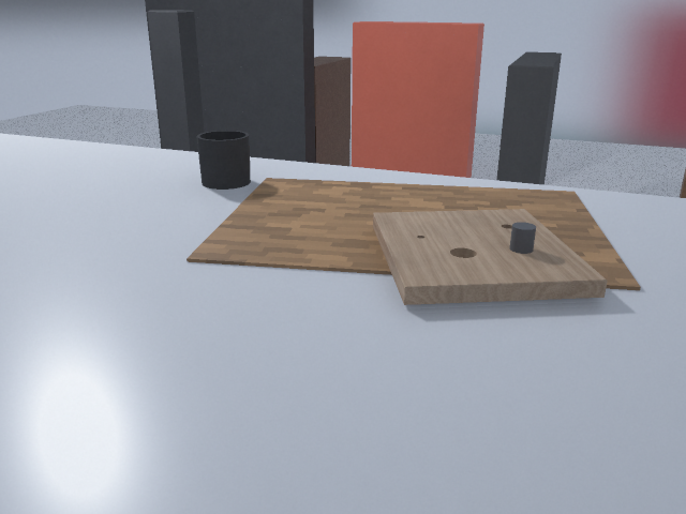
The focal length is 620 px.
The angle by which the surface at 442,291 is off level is 88 degrees.
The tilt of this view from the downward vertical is 67 degrees.
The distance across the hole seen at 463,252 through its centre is 1.7 centimetres.
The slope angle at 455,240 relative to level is 0 degrees.
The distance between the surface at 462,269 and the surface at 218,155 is 28.8 centimetres.
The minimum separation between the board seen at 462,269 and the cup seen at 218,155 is 16.7 centimetres.
